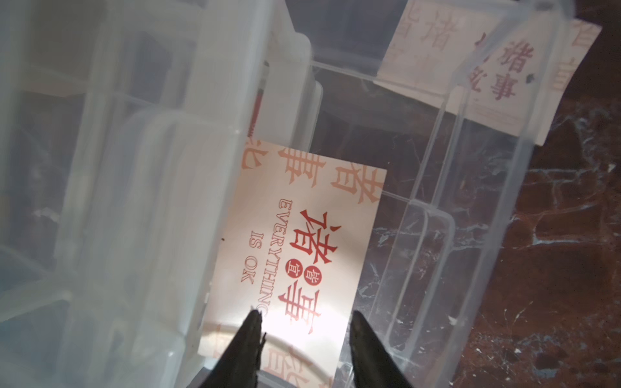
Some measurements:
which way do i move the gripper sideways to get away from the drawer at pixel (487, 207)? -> left
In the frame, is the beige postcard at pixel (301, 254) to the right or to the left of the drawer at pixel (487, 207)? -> left
